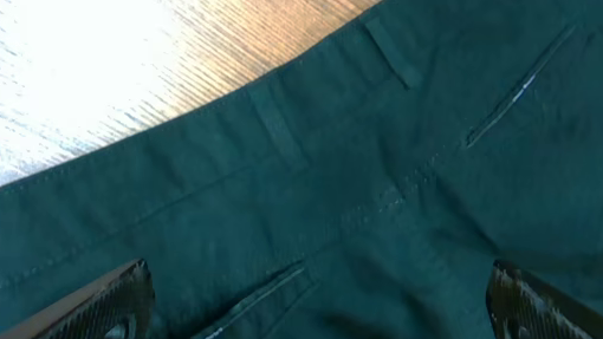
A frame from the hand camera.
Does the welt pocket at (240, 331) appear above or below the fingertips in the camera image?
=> In the camera image, the welt pocket at (240, 331) is below the fingertips.
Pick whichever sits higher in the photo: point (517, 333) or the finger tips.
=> The finger tips are higher in the photo.
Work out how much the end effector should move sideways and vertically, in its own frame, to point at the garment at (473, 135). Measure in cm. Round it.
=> The alignment correction needed for the garment at (473, 135) in the tool frame is 10 centimetres right and 3 centimetres down.
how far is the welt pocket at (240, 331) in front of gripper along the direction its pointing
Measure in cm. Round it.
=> Looks like 6 centimetres.
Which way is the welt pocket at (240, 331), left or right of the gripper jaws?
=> left
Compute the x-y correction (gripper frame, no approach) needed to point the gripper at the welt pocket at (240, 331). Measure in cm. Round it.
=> Move the gripper 4 centimetres left and 10 centimetres down.
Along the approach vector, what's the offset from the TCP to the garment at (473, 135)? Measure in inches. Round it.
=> 6 inches from the fingertips.
